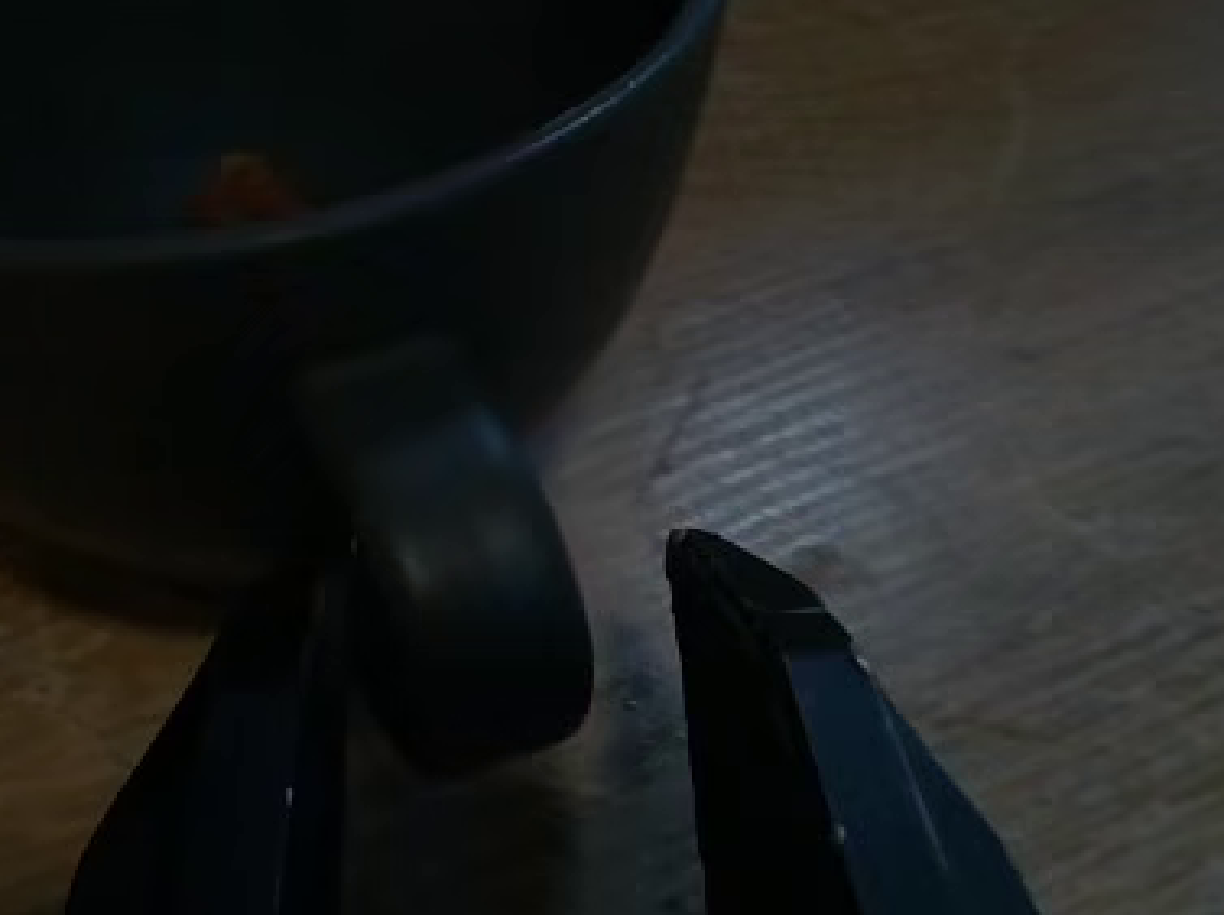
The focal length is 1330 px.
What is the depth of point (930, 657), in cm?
14.0
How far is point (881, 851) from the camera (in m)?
0.071
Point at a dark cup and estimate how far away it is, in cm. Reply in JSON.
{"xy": [170, 131], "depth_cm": 17.7}
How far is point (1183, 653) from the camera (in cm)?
13.9
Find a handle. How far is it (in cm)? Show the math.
Location: (446, 569)
Opposite edges: (399, 349), (502, 758)
Apparent size = √((502 − 399)² + (758 − 349)²) = 422 px
Real size ≈ 3.1 cm
Distance from the camera = focal length × real size ÷ apparent size = 1330 × 3.1 ÷ 422 = 9.8 cm
